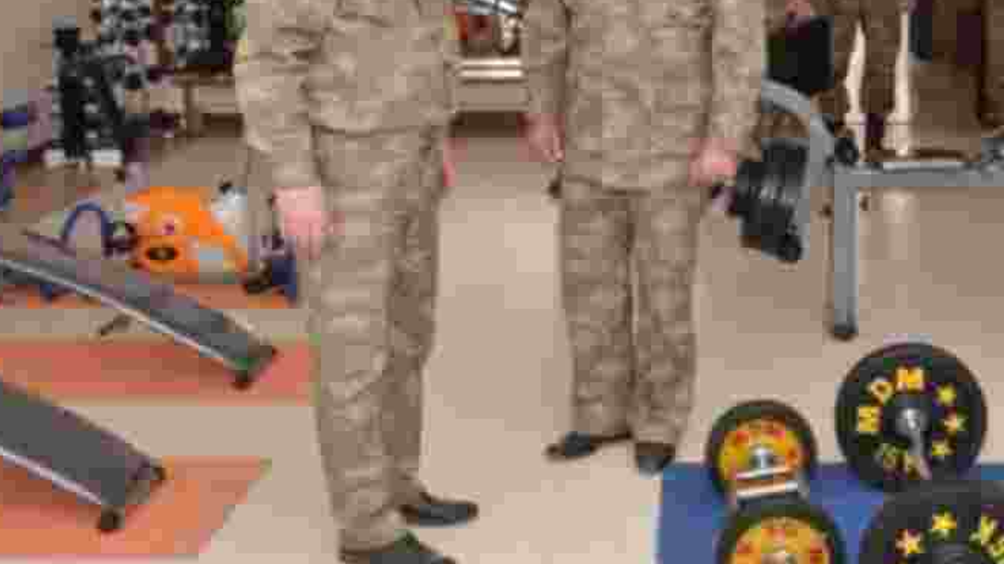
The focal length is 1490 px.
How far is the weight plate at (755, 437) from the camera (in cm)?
357.6
